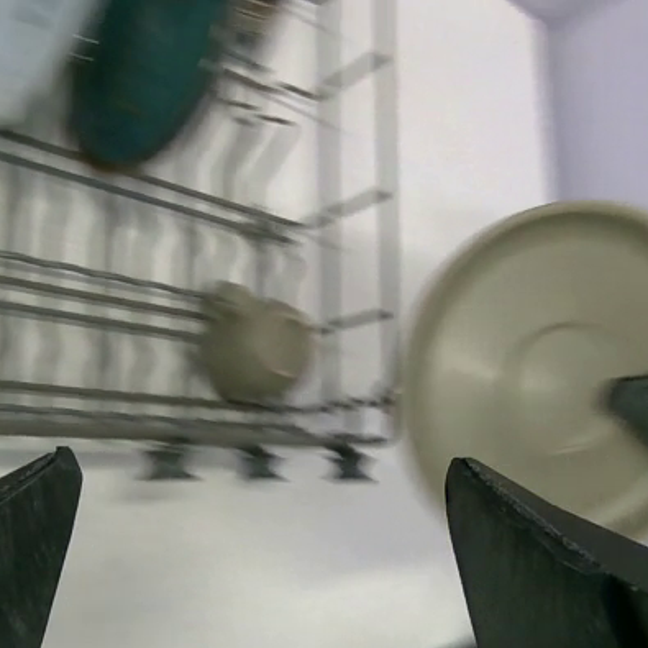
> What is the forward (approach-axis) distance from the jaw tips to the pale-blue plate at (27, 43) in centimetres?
23.6 cm
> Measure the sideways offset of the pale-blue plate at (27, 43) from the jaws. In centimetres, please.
Left: 12.0 cm
